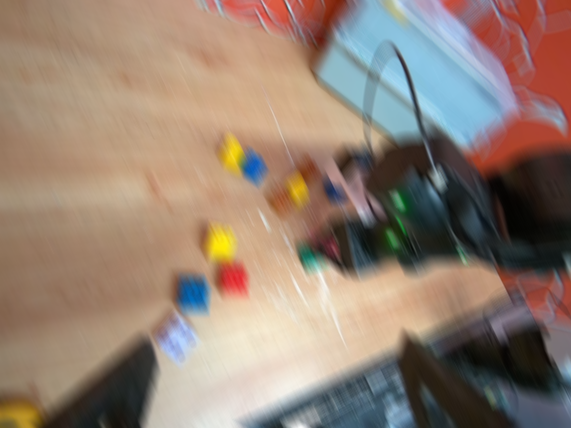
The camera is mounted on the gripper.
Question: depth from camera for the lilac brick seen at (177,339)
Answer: Approximately 0.266 m.

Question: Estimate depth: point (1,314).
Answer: Approximately 0.223 m.

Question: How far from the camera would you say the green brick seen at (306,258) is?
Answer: Approximately 0.396 m.

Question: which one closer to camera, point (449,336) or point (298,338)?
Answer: Point (298,338).

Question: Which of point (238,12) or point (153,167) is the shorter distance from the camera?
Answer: Point (153,167).

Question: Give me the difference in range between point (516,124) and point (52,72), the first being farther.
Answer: Approximately 0.321 m.

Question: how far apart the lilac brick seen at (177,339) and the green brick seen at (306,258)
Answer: Approximately 0.208 m.

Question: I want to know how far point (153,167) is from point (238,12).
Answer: Approximately 0.454 m.

